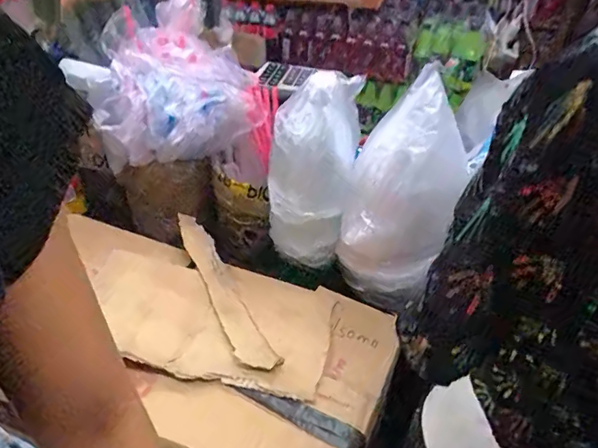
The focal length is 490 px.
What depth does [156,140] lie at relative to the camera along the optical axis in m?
0.66

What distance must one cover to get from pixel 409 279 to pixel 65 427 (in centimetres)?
40.3

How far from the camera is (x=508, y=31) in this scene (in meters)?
1.72

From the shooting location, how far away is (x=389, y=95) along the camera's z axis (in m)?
1.83

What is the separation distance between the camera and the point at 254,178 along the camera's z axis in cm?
73.9

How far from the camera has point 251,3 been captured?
6.070 ft

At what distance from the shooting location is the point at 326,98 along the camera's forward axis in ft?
1.83

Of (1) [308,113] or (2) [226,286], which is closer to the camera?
(1) [308,113]

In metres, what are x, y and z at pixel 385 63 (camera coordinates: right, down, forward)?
(0.316, -0.589, 1.787)

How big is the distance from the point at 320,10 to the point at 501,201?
1620mm

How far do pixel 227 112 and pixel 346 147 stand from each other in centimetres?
19.0

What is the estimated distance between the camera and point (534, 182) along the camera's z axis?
236 millimetres

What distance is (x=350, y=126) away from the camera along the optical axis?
591mm

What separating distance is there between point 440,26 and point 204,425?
174.6cm

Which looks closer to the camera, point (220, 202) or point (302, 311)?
point (302, 311)

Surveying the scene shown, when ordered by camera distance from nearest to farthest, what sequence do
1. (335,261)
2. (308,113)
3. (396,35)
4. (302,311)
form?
(308,113), (302,311), (335,261), (396,35)

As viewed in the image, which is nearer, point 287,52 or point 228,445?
point 228,445

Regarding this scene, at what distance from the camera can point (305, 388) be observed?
1.731 ft

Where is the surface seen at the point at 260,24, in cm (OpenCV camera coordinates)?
(-14.5, -75.2, 183.0)

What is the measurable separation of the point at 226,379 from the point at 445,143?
1.124 ft

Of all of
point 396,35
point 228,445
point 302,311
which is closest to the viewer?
point 228,445

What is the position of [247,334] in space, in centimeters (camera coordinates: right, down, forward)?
(-6.1, 12.9, 56.5)

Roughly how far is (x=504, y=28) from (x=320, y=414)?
66.15 inches
